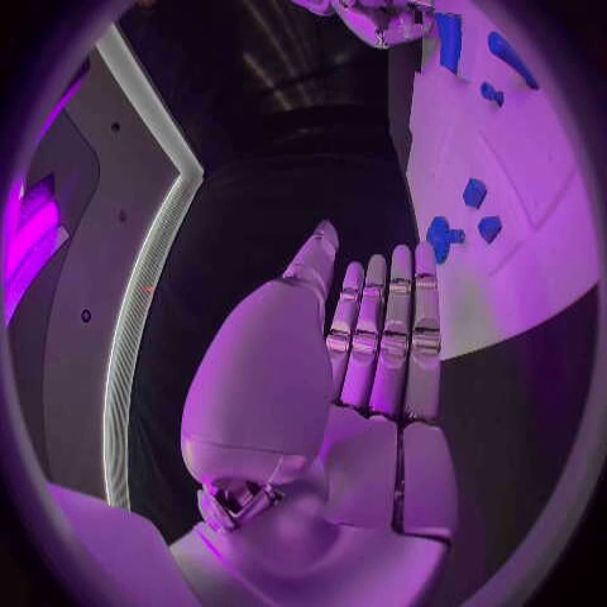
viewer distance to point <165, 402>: 28.4 inches
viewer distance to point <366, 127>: 33.4 inches
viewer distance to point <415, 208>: 11.6 inches
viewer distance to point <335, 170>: 33.5 inches
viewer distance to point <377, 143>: 32.6 inches
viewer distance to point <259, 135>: 42.3 inches
